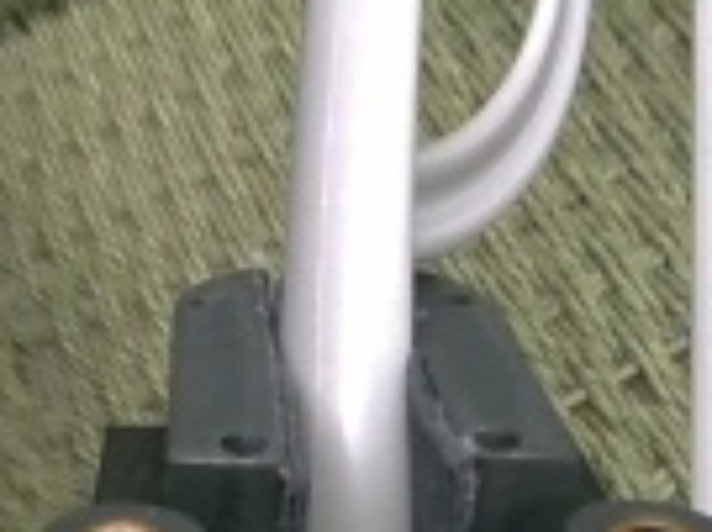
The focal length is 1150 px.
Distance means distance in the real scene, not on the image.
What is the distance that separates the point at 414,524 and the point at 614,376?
0.178 meters

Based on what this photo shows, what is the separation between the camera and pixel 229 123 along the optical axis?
305 millimetres

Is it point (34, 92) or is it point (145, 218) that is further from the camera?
point (34, 92)

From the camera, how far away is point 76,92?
316 mm

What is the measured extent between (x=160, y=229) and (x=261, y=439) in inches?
8.47

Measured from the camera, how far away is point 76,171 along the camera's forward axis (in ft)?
0.997

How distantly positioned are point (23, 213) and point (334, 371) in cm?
22.5

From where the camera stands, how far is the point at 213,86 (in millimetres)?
312

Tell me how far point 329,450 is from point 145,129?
22.9 cm

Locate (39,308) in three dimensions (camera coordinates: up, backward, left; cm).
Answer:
(-1.1, -28.4, 8.1)

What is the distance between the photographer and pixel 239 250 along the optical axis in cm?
28.7

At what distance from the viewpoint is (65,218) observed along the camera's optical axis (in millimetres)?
297

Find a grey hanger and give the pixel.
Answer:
(371, 144)

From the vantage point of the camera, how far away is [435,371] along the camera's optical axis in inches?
3.69

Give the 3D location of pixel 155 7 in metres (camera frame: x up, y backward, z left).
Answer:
(0.074, -0.327, 0.058)

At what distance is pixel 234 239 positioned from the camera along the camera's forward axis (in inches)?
11.35
